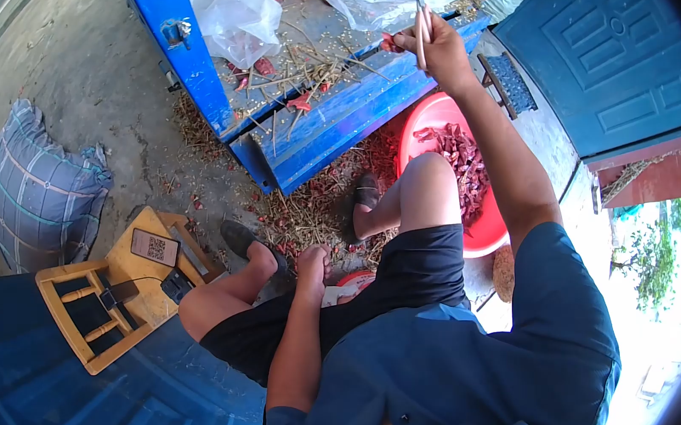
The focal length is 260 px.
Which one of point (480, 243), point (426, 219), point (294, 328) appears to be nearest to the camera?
point (294, 328)

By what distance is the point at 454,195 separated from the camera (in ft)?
1.78

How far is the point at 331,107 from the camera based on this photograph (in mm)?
455

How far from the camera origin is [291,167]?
0.55 m

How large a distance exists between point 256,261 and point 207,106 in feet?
1.94

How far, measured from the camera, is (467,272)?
1.15 m

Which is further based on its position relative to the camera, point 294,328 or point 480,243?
point 480,243

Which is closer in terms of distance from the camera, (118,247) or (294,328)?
(294,328)

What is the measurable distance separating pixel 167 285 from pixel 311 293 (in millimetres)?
389

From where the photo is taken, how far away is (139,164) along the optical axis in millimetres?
840

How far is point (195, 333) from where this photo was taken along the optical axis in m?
0.42

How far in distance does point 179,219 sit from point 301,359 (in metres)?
0.66

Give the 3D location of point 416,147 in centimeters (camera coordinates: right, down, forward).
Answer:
(32.8, -27.8, 106.5)

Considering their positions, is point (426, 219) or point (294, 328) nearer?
point (294, 328)

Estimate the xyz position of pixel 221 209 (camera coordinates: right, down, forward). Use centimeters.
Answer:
(-44.6, -0.8, 90.9)

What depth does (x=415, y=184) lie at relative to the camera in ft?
1.81

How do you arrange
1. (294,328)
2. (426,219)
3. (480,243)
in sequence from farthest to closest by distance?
(480,243), (426,219), (294,328)

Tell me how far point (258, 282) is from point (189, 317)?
27.2cm

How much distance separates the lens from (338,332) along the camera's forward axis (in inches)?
18.63

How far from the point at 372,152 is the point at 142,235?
0.87m

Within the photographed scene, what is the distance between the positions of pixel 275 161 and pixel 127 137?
0.91m

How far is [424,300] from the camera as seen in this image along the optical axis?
480 millimetres

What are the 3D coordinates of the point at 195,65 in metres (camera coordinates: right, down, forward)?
(-0.143, -0.146, 0.199)
